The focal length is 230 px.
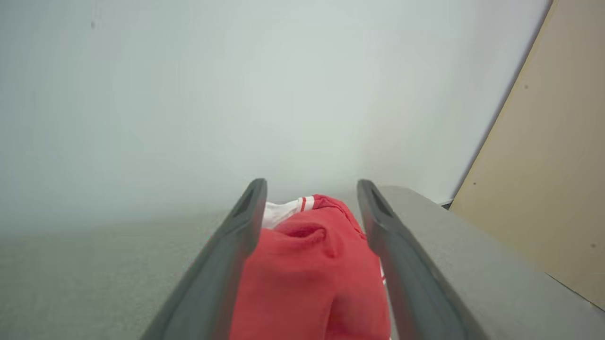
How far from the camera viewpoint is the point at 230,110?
478 mm

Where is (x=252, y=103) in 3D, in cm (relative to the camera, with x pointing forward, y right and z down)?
(49.5, -11.2, -16.6)

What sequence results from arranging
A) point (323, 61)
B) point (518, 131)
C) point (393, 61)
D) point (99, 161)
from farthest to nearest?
point (518, 131)
point (393, 61)
point (323, 61)
point (99, 161)

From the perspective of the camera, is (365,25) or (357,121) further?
(357,121)

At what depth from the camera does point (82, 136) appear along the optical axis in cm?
36.7

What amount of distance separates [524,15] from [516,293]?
1.050m

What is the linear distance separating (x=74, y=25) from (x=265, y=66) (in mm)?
303

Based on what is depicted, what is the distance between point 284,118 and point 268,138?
6.2cm

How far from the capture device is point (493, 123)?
102.3cm

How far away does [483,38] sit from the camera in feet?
2.538

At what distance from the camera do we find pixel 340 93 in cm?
60.3

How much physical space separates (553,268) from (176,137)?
1166 millimetres

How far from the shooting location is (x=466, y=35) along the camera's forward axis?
0.724 metres

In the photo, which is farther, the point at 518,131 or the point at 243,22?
the point at 518,131

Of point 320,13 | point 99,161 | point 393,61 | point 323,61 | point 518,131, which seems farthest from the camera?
point 518,131

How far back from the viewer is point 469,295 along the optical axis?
0.309 meters

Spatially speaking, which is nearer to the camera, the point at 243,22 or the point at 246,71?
the point at 243,22

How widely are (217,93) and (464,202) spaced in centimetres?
113.6

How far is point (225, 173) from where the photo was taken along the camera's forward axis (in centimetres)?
53.7

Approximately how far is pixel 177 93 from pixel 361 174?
23.08 inches

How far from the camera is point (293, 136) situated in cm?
58.7

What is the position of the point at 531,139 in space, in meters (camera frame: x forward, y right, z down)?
(0.826, 0.855, -0.155)

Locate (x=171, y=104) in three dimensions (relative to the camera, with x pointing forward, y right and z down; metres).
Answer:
(0.417, -0.245, -0.140)
